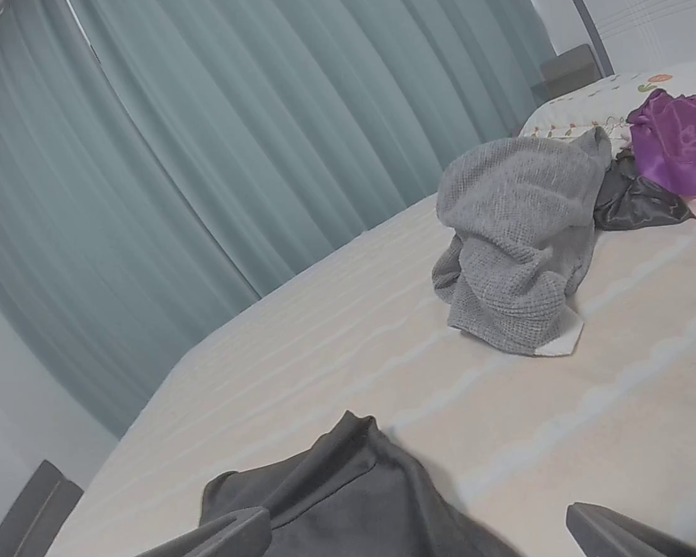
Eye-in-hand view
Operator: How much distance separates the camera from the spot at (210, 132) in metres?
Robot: 1.332
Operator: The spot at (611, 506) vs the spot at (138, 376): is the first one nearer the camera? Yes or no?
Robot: Yes.
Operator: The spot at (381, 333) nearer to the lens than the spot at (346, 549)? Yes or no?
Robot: No.
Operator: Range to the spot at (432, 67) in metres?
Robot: 1.214
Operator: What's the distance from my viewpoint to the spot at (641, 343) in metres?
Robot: 0.144
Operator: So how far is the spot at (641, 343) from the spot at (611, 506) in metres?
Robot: 0.107
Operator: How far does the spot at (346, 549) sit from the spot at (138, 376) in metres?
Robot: 2.048
